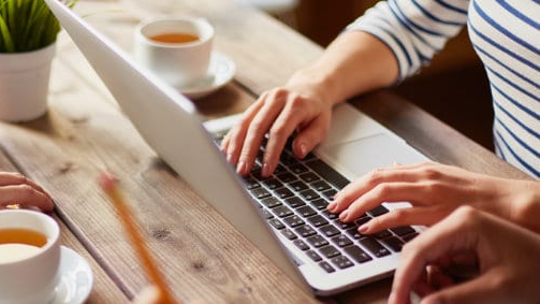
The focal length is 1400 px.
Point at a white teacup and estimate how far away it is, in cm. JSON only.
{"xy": [175, 48], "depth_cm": 155.7}
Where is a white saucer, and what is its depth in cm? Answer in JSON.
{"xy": [213, 77], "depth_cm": 162.0}
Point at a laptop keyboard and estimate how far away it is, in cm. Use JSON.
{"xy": [310, 213], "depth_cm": 133.4}
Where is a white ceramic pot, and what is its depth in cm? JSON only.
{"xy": [13, 82], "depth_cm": 152.8}
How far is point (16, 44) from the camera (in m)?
1.52
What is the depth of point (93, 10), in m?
1.83
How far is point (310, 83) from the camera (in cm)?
151.7
